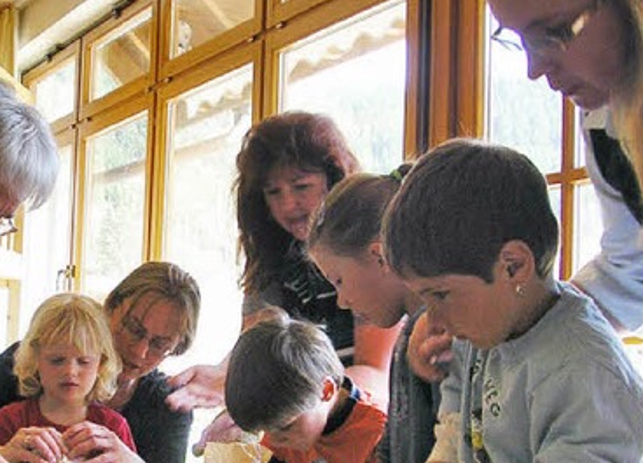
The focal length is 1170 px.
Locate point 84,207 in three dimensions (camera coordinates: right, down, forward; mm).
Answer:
(-1440, -151, 7084)

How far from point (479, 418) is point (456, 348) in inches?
6.3

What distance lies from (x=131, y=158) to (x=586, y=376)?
5467 mm

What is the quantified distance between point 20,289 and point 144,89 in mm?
1344

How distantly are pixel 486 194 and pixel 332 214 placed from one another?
73 centimetres

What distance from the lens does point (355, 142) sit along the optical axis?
4.46 meters

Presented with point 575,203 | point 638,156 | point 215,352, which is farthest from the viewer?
point 215,352

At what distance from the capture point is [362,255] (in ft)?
6.58

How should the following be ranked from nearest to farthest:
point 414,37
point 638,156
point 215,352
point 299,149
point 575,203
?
point 638,156
point 299,149
point 575,203
point 414,37
point 215,352

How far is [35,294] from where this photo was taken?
7.56 m

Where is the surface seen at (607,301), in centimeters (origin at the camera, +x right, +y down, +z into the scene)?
(39, 10, 164)

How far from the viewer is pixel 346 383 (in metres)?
2.17

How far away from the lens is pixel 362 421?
7.04 ft

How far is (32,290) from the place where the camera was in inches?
297

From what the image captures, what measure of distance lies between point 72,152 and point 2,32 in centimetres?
111

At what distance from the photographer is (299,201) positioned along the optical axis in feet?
8.41

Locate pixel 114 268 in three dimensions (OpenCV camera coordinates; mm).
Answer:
(-1198, 211, 6734)

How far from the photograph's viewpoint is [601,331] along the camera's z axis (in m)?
1.31

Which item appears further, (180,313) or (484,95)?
(484,95)

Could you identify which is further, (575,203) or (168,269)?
(575,203)

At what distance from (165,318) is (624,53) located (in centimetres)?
157

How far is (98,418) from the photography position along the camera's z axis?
2.52 meters

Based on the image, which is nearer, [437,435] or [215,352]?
[437,435]
